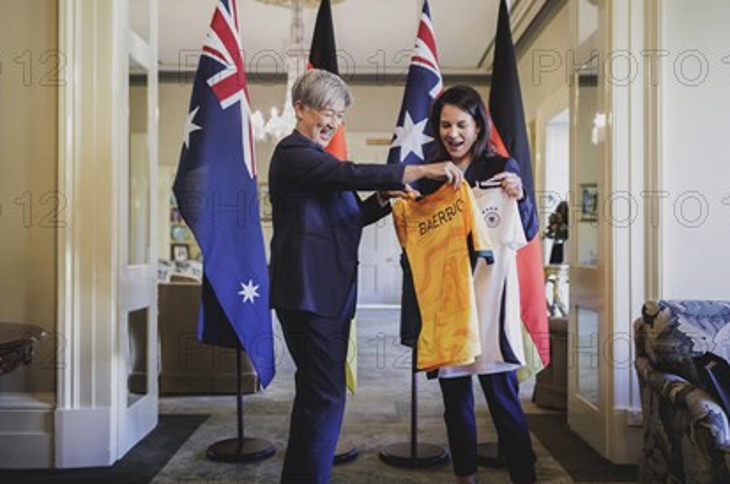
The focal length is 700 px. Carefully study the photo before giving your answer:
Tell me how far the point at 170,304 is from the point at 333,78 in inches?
117

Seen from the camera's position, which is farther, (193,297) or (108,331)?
(193,297)

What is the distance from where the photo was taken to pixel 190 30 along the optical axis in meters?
7.47

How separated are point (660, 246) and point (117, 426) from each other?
257 centimetres

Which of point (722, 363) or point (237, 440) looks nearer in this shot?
point (722, 363)

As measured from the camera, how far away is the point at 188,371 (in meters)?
4.74

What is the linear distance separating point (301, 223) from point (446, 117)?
1.94 feet

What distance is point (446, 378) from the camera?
7.64ft

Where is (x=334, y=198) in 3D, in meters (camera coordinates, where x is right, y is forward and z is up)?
(-0.10, 2.24, 0.14)

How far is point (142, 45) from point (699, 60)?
2.69 metres

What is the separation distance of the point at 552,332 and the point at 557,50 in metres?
2.85

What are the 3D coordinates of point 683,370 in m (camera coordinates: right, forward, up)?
(1.09, 2.42, -0.44)

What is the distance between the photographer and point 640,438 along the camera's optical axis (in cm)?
313

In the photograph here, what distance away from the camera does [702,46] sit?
10.4 ft

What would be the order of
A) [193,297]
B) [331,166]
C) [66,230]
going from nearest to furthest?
[331,166], [66,230], [193,297]

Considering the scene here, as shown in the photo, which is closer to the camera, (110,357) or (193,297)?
(110,357)

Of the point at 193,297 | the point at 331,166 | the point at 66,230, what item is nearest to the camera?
the point at 331,166

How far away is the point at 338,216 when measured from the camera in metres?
2.22

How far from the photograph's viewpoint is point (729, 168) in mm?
3155

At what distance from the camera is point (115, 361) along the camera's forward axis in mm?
3161

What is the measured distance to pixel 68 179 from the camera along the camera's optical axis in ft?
10.2

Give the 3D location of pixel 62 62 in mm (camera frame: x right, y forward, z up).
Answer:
(-1358, 3131, 805)

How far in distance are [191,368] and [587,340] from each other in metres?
2.64
